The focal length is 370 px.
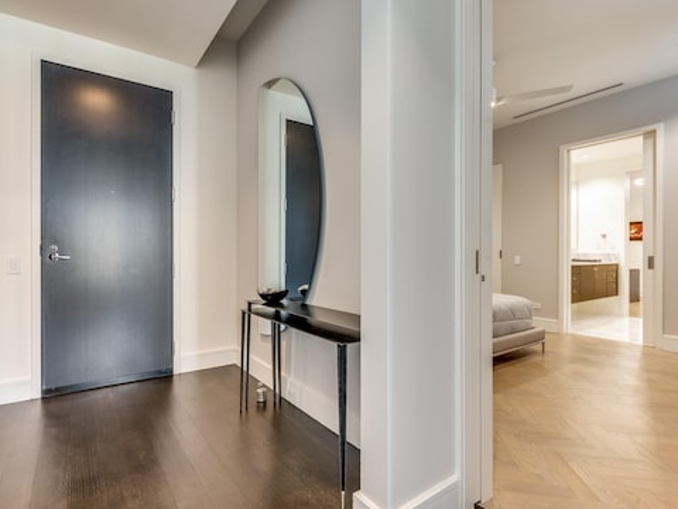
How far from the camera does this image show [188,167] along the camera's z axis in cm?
309

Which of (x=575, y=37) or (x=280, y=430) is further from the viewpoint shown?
(x=575, y=37)

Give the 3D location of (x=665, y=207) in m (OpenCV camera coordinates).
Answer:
(3.45, -0.51, 4.25)

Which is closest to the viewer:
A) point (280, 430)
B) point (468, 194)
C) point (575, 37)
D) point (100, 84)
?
point (468, 194)

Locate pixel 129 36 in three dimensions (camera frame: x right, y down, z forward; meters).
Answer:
(-1.58, -1.63, 2.62)

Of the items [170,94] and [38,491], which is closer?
[38,491]

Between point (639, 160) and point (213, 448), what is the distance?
28.4ft

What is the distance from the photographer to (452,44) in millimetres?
1490

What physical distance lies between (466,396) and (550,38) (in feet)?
11.0

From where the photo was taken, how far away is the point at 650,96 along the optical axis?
437cm

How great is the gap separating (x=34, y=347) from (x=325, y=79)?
2.67 metres

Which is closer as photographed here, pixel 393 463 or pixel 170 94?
pixel 393 463

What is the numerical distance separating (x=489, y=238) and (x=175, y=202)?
98.4 inches

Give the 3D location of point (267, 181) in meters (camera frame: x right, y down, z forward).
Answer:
(-0.57, -0.57, 2.83)

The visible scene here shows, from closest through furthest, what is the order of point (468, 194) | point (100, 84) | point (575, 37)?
1. point (468, 194)
2. point (100, 84)
3. point (575, 37)

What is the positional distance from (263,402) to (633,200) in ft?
27.5

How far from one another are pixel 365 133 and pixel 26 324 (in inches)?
105

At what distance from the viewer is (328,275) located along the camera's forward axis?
2.22m

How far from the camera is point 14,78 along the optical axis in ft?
7.71

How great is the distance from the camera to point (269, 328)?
2.74 meters

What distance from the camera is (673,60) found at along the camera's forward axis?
12.7 feet

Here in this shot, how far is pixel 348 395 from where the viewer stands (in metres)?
2.02

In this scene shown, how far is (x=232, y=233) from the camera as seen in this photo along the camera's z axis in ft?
10.9
